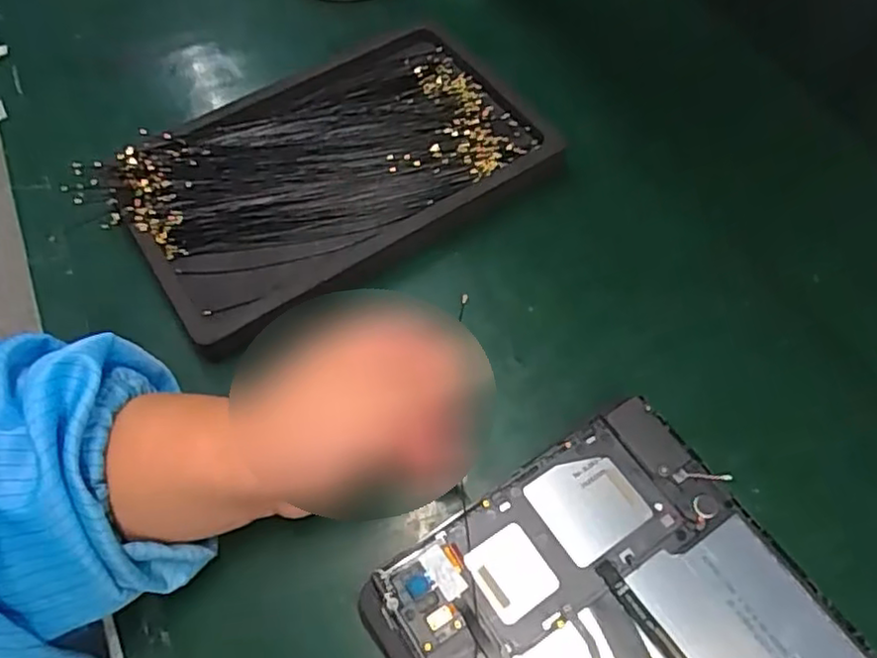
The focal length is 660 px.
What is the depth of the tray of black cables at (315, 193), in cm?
40.6
